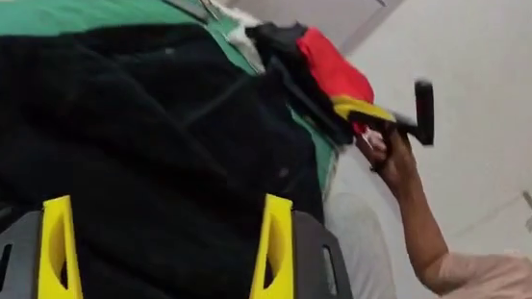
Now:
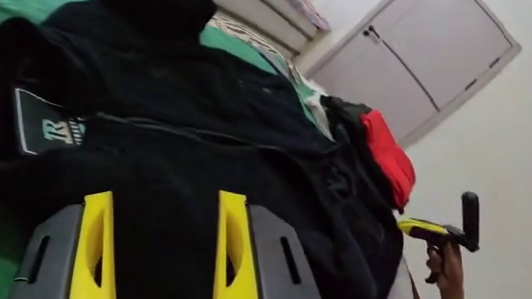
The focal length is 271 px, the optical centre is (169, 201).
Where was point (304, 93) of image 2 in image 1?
[226, 28]
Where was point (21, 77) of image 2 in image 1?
out of view
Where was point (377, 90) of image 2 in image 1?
out of view
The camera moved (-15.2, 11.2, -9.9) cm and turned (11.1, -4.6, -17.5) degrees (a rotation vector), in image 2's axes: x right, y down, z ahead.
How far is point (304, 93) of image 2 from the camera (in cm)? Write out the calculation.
Same point in image 1: (226, 28)
Lens distortion: too large to triangulate
Estimated depth ≈ 104.0 cm
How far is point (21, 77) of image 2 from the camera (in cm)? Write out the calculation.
Same point in image 1: out of view, so can't triangulate
Estimated depth ≈ 24.5 cm
